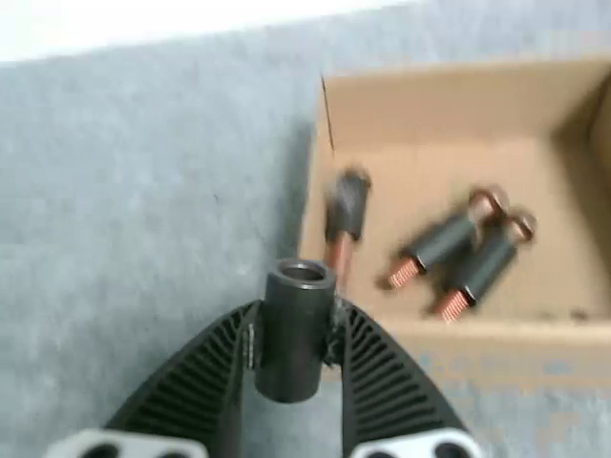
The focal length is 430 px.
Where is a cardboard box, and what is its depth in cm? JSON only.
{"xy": [433, 133], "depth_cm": 25.1}
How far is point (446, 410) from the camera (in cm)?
8.4
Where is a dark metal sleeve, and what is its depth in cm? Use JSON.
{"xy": [296, 309], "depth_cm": 11.3}
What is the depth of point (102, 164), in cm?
29.3
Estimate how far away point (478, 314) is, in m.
0.190
